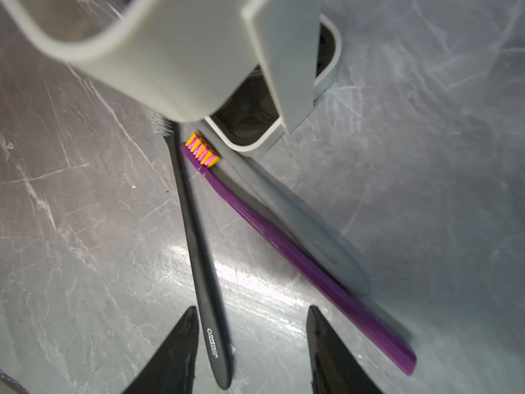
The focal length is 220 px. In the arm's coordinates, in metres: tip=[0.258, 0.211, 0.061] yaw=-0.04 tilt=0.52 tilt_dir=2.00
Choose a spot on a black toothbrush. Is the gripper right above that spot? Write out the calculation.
Black toothbrush: at (205, 281)
Spot straight below the gripper: (273, 275)
Offset right in the picture ≈ -0.046 m
Offset up in the picture ≈ -0.007 m
Picture right, in the arm's axes = (cos(yaw), sin(yaw)) = (cos(-0.04), sin(-0.04)) = (0.999, -0.040)
Picture up, in the arm's axes = (-sin(yaw), cos(yaw)) = (0.040, 0.999)
Move = offset right * picture right + offset up * picture up = -0.046 * (0.999, -0.040) + (-0.007) * (0.040, 0.999) = (-0.046, -0.005) m
Goal = tip + move = (0.258, 0.211) + (-0.046, -0.005) = (0.212, 0.206) m
Distance to move = sqrt((-0.046)^2 + (-0.005)^2) = 0.046 m
Lined up (within 0.02 m)? 0.046 >= 0.02, so no
